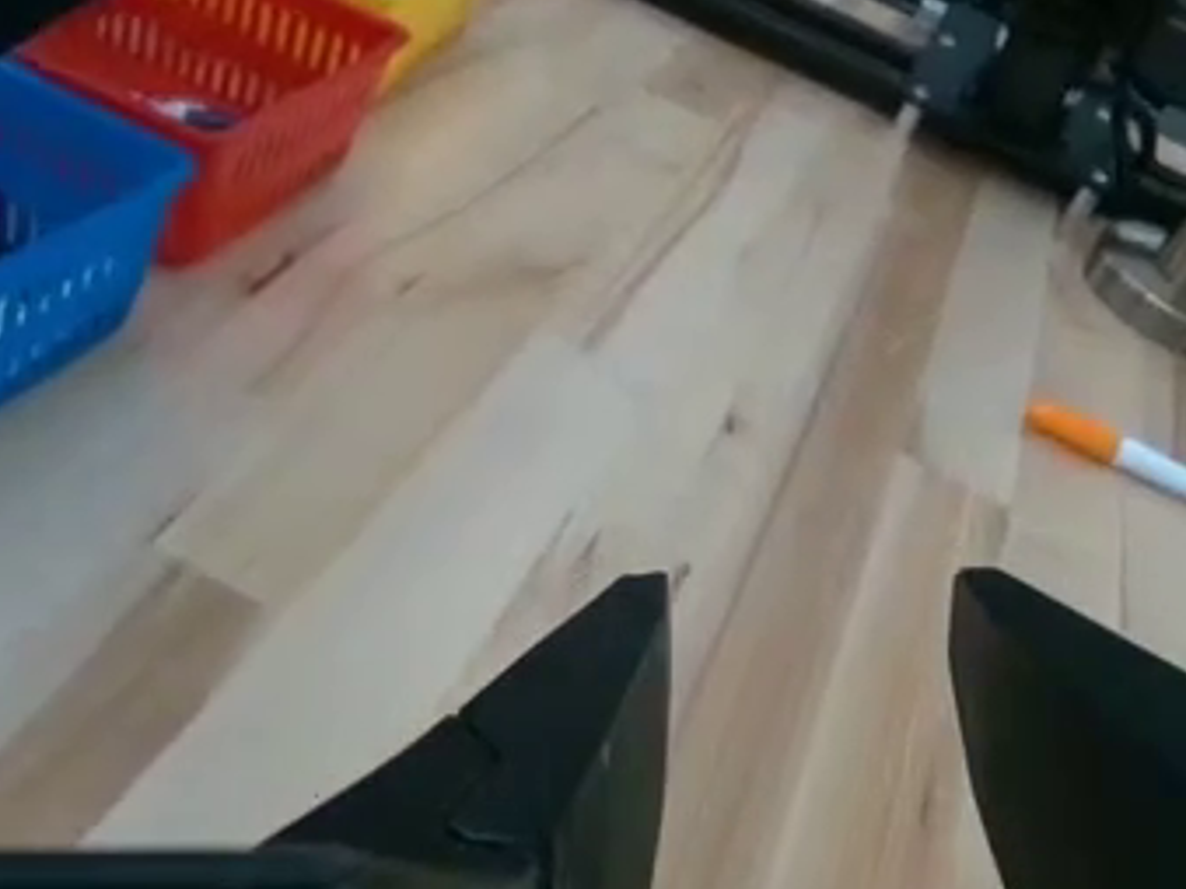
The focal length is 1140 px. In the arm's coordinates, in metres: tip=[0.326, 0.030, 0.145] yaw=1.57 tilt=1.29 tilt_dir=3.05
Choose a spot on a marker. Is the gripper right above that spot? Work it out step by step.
Marker: pixel (1079, 432)
Spot straight below the gripper: below the image
Offset right in the image ≈ 0.179 m
Offset up in the image ≈ 0.280 m
Image right, in the arm's axes = (cos(yaw), sin(yaw)) = (cos(1.57), sin(1.57)) = (0.001, 1.000)
Image up, in the arm's axes = (-sin(yaw), cos(yaw)) = (-1.000, 0.001)
Move = offset right · image right + offset up · image up = 0.179 · (0.001, 1.000) + 0.280 · (-1.000, 0.001) = (-0.280, 0.179) m
Target = tip + move = (0.326, 0.030) + (-0.280, 0.179) = (0.046, 0.209) m
Distance to move = √((-0.280)² + 0.179²) = 0.332 m
Lined up (within 0.02 m)? 0.332 ≥ 0.02, so no
